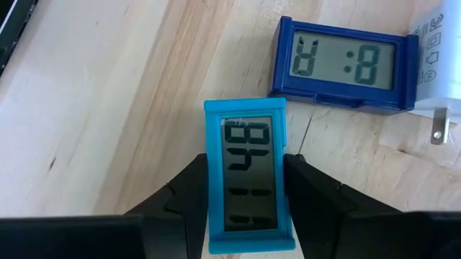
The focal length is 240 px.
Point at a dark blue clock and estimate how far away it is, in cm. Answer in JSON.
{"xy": [342, 65], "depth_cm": 10.6}
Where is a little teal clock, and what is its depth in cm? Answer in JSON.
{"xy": [248, 173], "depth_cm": 9.5}
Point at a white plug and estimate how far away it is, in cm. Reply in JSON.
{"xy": [439, 72], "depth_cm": 9.3}
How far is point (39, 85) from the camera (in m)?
0.117
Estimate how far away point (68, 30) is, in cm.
11.9
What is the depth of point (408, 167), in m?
0.112
